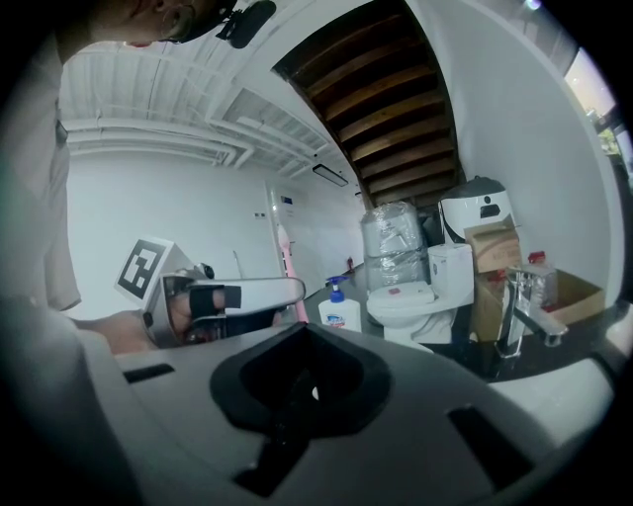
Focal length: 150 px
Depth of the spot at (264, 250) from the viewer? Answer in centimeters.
212.2

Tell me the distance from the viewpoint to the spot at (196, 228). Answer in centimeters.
146.8

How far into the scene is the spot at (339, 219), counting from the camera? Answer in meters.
3.741

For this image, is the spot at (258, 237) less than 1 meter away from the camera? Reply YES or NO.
NO

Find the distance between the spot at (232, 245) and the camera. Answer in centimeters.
178.3

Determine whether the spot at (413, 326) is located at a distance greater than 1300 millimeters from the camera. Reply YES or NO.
NO

